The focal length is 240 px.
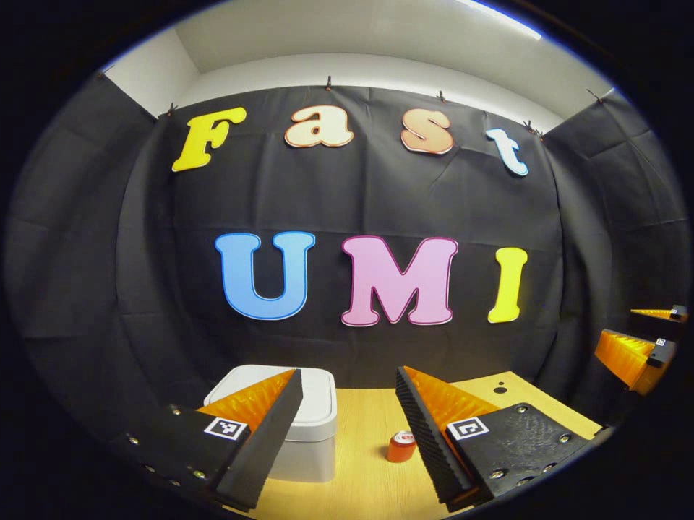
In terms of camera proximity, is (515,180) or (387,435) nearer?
(387,435)

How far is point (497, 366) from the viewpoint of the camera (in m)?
0.668

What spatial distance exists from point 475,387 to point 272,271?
0.871 meters

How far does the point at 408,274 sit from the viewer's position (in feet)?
2.215

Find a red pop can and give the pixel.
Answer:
[400,446]

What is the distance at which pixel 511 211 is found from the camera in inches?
25.65

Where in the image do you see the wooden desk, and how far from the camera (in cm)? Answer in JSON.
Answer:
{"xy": [363, 419], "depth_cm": 54.3}

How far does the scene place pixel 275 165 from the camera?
27.40 inches

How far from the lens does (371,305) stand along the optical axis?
690mm

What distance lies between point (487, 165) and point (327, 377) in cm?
90.0

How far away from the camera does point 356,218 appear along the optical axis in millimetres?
699

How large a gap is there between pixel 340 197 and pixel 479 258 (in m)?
0.500

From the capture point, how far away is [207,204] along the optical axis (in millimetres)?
678

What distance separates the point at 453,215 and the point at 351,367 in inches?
26.30

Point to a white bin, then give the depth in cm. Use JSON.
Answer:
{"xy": [309, 426], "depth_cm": 23.5}

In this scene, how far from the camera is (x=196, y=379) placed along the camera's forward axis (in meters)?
0.714

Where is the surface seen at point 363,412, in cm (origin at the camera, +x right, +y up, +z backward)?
(5.1, -54.5, -57.8)

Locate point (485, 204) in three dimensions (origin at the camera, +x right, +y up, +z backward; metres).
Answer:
(0.472, 0.216, -0.669)

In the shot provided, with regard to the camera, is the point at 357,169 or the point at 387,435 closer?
the point at 387,435
